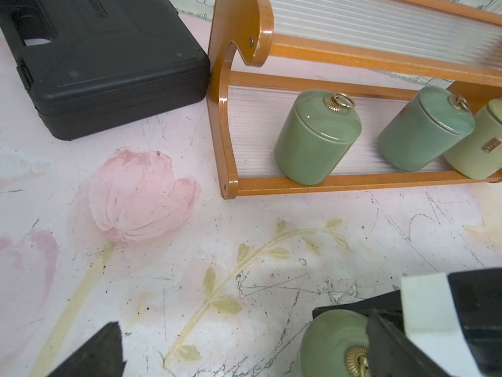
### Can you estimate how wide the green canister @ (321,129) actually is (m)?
0.070 m

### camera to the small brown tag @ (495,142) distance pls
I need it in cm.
35.5 cm

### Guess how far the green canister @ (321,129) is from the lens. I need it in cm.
24.6 cm

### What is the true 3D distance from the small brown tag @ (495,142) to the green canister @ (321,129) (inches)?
11.7 in

